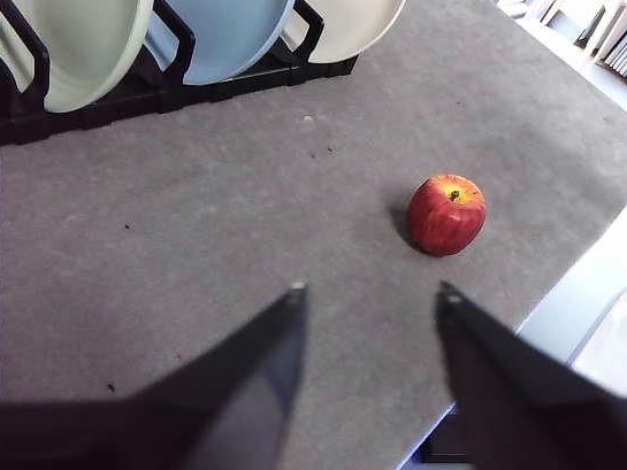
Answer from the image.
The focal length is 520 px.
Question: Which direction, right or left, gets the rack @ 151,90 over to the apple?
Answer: Right

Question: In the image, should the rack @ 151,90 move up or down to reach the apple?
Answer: Down

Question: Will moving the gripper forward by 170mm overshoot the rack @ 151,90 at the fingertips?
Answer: No

